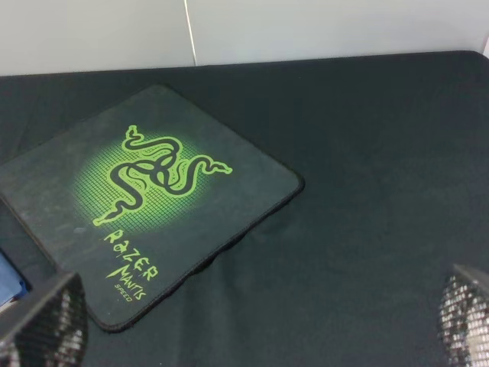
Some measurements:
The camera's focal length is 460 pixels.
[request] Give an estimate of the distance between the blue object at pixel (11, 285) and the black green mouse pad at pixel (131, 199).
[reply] Approximately 13.6 centimeters
